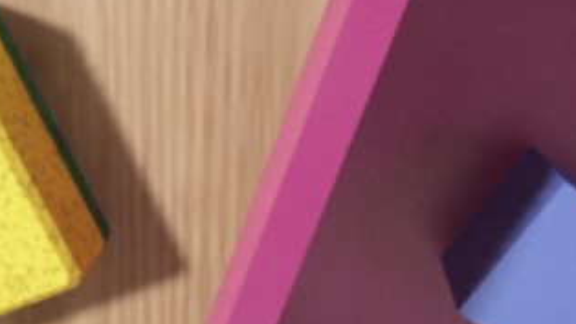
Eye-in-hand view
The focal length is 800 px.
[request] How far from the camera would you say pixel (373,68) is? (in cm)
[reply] About 11.6cm from the camera.
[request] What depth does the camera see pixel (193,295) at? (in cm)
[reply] It's roughly 21.9cm from the lens.
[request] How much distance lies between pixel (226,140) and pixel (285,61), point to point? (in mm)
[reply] The distance is about 25mm.
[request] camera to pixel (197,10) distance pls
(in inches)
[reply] The depth is 7.8in.
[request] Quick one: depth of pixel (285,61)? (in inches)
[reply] Maybe 7.9in.
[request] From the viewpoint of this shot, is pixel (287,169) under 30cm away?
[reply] yes
